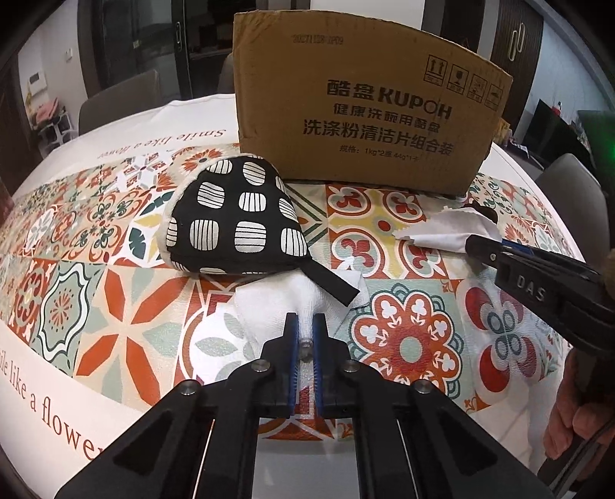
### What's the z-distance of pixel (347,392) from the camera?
2.8 inches.

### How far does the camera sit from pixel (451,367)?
4.5 inches.

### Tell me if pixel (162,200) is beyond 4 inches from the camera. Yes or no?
Yes.

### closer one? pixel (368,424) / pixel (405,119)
Pixel (368,424).

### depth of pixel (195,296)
5.4 inches.

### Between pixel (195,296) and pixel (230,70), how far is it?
23.9 inches.

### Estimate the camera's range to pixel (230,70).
17.3 inches.

